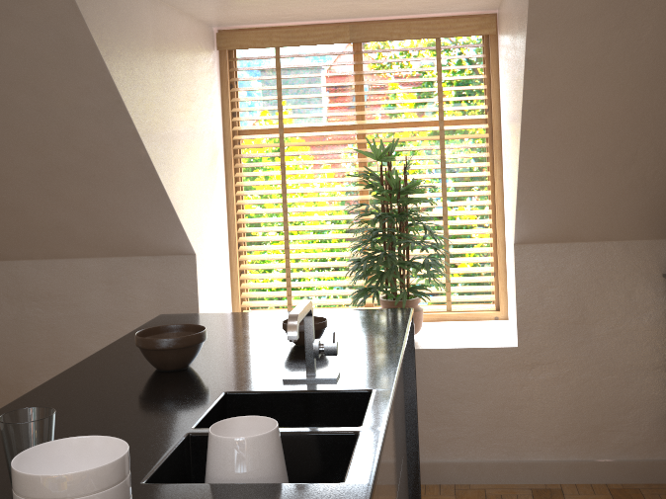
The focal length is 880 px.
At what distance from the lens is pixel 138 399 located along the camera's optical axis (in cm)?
230

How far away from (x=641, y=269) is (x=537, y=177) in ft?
2.45

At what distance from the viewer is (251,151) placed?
468cm

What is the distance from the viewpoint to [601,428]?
12.9 feet

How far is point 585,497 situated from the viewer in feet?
12.5

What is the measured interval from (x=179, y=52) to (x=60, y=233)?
0.97m

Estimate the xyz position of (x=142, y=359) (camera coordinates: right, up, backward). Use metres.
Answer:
(-0.58, -0.34, -2.75)

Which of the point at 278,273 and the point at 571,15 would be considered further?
the point at 278,273

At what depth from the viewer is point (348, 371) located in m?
2.47

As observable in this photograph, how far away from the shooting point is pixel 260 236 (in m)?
4.64

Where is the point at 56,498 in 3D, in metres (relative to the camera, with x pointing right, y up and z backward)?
(-0.42, -0.37, -1.36)

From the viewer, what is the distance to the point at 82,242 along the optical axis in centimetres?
404

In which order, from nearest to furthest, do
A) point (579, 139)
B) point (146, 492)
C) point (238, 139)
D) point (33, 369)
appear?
point (146, 492) < point (579, 139) < point (33, 369) < point (238, 139)

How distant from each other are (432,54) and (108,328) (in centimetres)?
212

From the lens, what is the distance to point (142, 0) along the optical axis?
3432 millimetres

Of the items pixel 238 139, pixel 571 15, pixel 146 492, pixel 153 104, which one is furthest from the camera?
pixel 238 139

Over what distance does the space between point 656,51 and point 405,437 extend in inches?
65.9

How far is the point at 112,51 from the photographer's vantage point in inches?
122

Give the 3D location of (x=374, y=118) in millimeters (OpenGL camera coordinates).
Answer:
(216, 692, -4568)

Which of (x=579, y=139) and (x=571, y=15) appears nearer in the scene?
(x=571, y=15)

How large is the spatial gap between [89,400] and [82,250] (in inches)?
75.1

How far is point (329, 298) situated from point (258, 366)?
214 centimetres
